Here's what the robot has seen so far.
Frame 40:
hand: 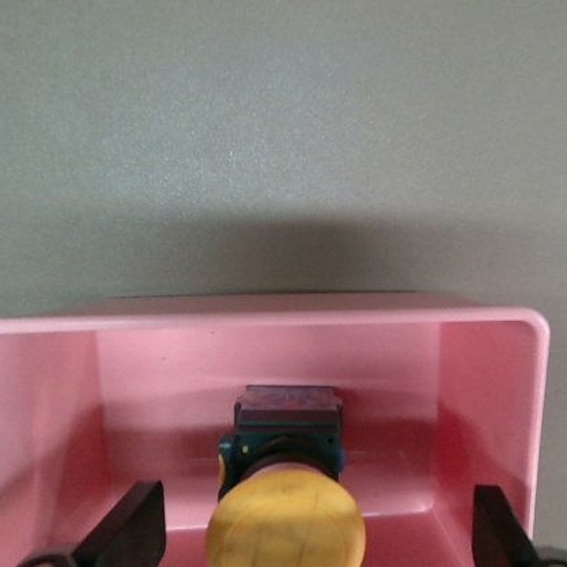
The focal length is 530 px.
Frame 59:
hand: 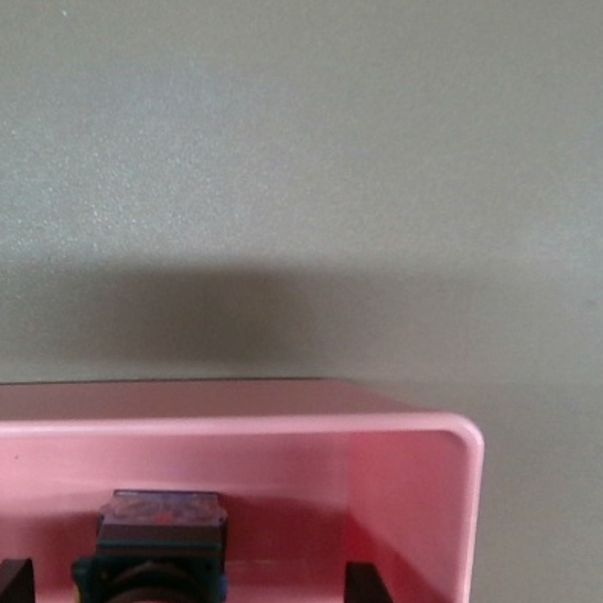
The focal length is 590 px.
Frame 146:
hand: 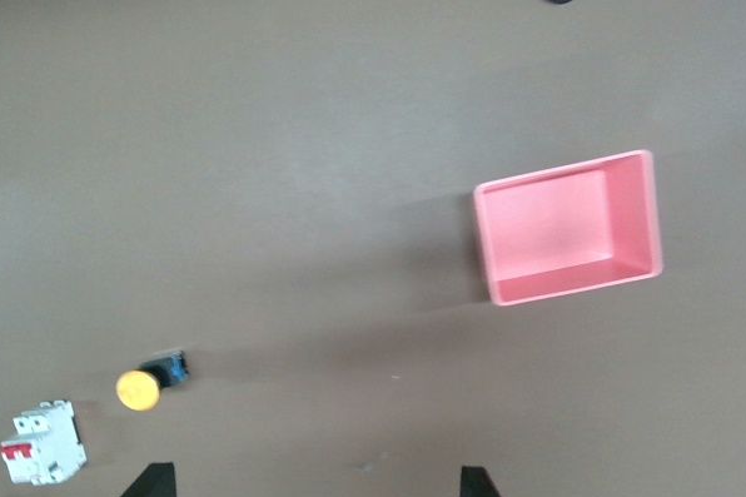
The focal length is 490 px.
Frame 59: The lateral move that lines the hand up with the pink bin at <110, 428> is 1.4 cm left.
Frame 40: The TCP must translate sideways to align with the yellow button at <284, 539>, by 0.7 cm left.
